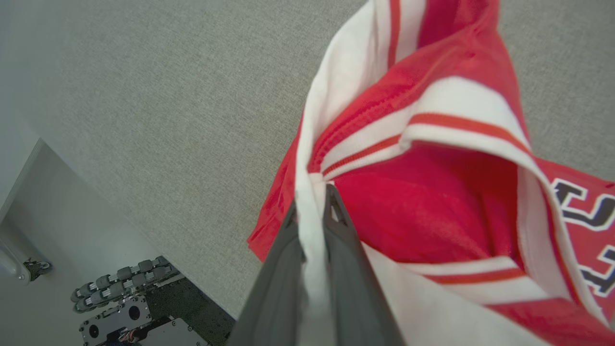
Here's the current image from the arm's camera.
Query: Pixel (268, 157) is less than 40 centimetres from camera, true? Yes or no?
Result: yes
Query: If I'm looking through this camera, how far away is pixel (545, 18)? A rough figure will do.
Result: about 16 centimetres
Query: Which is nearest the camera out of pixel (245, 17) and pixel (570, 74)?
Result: pixel (570, 74)
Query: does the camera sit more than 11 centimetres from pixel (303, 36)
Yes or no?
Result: yes
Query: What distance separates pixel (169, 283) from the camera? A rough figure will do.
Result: about 49 centimetres
